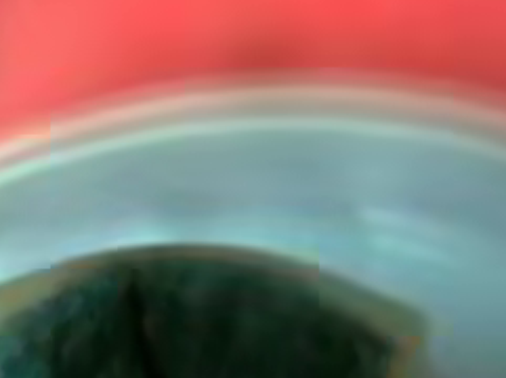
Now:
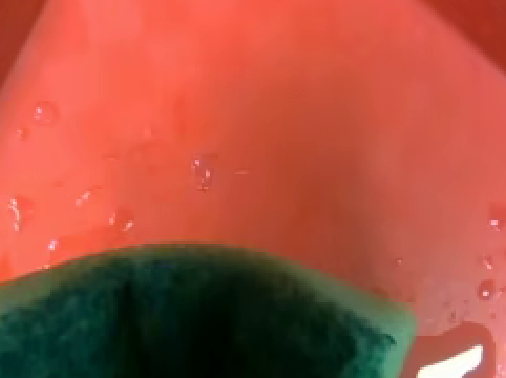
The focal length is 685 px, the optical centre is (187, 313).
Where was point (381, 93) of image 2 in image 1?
out of view
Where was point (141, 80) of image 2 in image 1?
[159, 49]
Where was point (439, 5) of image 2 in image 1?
out of view
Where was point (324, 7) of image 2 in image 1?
out of view
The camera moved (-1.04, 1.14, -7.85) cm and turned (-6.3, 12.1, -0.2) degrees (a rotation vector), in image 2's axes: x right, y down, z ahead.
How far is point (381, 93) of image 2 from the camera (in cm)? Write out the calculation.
In image 1: out of view, so can't triangulate
Depth by eye ≈ 17.6 cm
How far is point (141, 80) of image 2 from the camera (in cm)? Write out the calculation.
In image 1: (159, 49)
Lens distortion: small
Without the rotation = (159, 49) rotated by (6.3, -12.1, 0.2) degrees = (6, -53)
Parallax in x = 6 − 141 = -135 px
Pixels from centre = 6 − 187 = -181 px
Depth = (focal length × move right − pixels from centre × move ahead) ÷ parallax = (685 × (-1.04) − (-181) × (-7.85)) ÷ (-135) = (-712.4 − 1420.85) ÷ (-135) = -2133.25 ÷ (-135) = 15.8 cm
